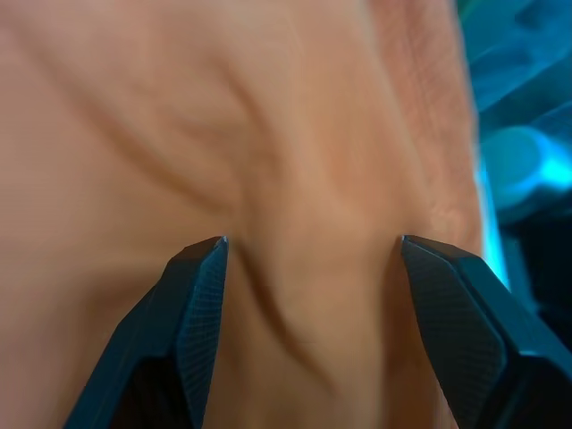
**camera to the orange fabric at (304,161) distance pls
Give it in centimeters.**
9.5 centimeters

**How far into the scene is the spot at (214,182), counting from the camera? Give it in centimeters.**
9.7 centimeters

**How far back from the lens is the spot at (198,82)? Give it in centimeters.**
9.6 centimeters

